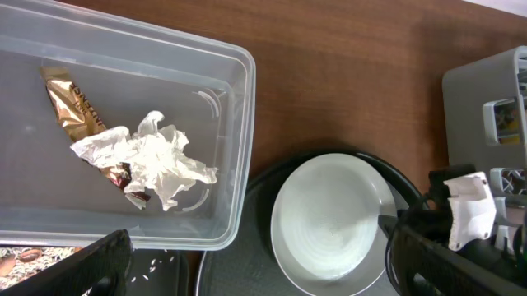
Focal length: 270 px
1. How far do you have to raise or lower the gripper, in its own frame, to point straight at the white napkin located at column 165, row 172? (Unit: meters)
down by 0.073
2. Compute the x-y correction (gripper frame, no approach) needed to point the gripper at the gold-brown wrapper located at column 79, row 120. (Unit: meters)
left by 0.195, down by 0.024
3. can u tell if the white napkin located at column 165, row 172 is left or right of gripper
left
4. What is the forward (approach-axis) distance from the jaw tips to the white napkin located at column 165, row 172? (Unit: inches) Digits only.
6.6
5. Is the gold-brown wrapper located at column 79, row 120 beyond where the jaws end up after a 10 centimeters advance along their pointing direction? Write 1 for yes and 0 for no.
1
